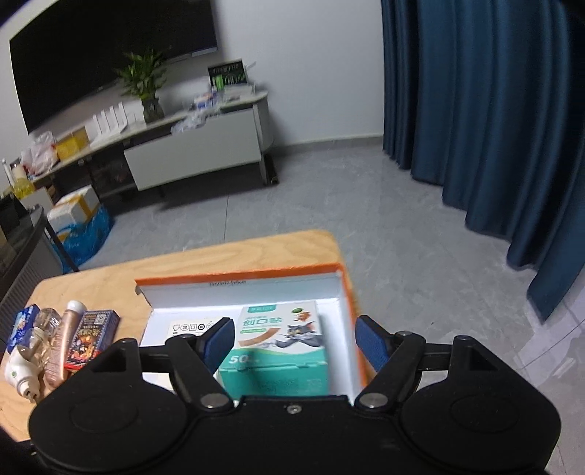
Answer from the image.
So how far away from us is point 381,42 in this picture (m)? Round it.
1.12

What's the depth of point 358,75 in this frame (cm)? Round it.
127

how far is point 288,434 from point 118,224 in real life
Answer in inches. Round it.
61

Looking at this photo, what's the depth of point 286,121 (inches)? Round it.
58

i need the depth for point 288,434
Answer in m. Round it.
0.05

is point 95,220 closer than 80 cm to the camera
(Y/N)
N

